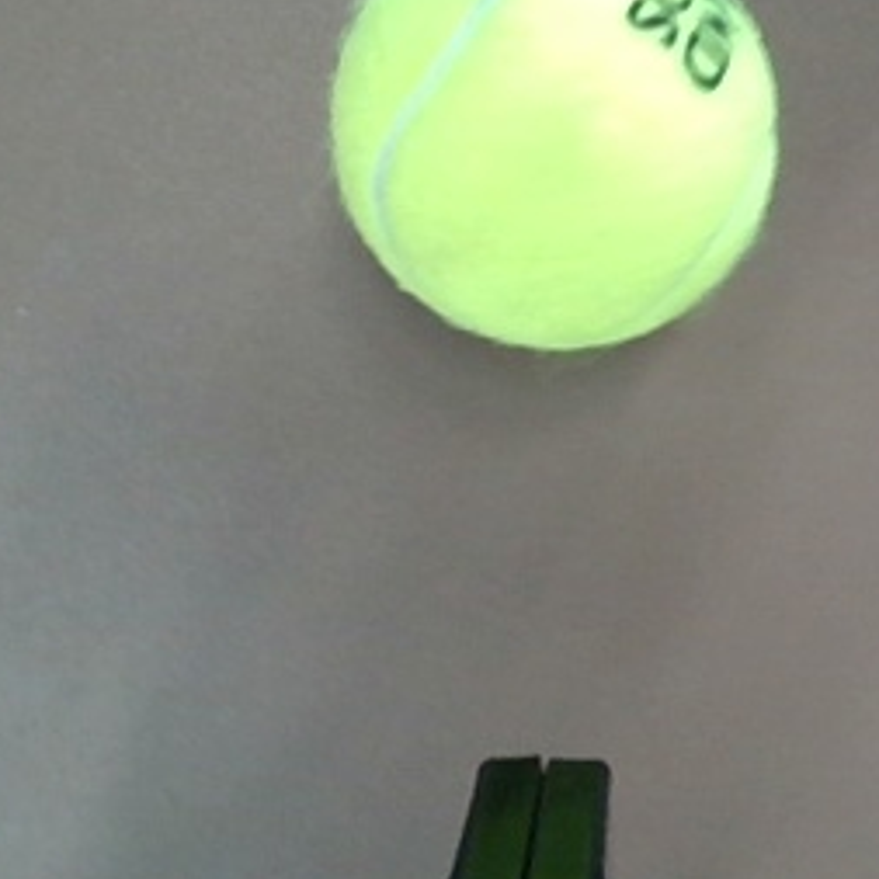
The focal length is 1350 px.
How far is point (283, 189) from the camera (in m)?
0.238
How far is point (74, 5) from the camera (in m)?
0.227
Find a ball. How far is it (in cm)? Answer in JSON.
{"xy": [554, 88], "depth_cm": 18.4}
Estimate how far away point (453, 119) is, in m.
0.185
